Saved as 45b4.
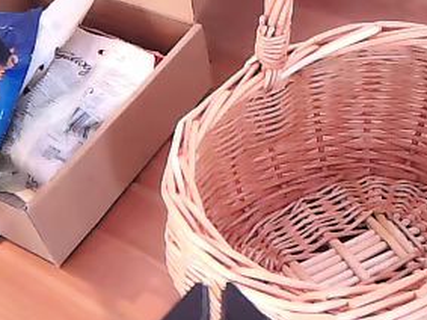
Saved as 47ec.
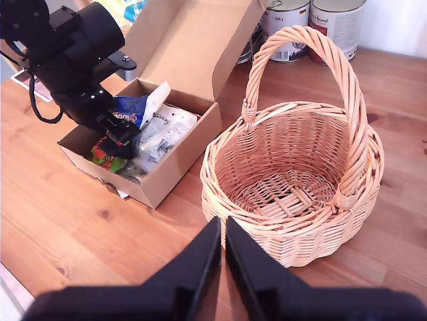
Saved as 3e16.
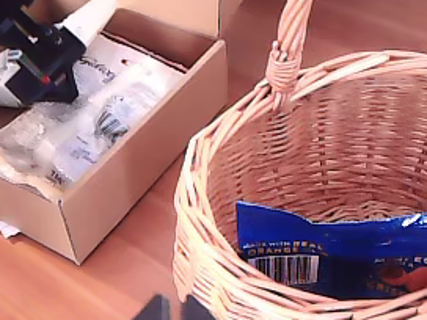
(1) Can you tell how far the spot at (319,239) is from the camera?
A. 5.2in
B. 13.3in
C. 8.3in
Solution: B. 13.3in
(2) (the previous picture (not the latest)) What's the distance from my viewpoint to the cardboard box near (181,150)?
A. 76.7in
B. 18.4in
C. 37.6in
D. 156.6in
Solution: B. 18.4in
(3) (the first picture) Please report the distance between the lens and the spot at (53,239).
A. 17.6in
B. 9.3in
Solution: A. 17.6in
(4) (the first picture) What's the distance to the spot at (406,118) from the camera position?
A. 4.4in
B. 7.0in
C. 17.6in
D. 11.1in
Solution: C. 17.6in
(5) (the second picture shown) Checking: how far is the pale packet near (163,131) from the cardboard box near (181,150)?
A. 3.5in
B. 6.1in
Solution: A. 3.5in
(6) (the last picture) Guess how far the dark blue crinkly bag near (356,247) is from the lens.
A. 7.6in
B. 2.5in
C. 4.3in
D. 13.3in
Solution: D. 13.3in
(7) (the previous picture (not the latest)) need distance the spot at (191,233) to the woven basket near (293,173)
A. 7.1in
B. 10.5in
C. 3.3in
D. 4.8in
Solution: A. 7.1in
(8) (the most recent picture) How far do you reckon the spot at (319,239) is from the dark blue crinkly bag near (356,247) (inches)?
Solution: 0.7in
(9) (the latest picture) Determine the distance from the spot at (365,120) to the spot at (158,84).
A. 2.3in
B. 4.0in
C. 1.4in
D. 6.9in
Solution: D. 6.9in
